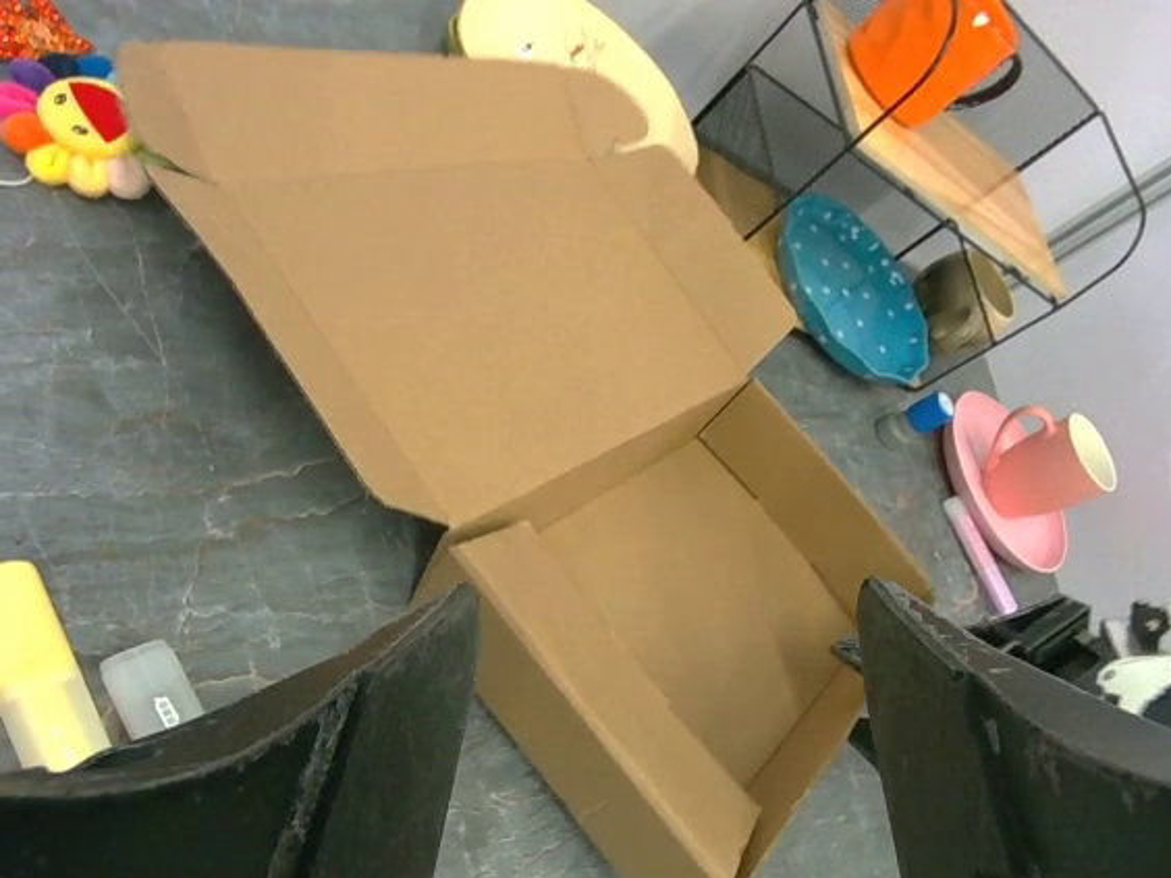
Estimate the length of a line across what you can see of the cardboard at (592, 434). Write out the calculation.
Physical size ≈ 43.7 cm
Edges: (351, 54), (813, 782)
Size in the image = √((813 - 351)² + (782 - 54)²) = 862 px
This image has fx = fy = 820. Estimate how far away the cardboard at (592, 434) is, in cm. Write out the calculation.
Depth = focal length · physical size / size in the image = 820 · 43.7 / 862 = 41.6 cm
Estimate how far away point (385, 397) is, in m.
0.354
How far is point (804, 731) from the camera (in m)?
0.491
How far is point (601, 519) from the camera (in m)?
0.476
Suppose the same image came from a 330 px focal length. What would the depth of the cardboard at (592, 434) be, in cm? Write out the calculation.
Depth = focal length · physical size / size in the image = 330 · 43.7 / 862 = 16.7 cm
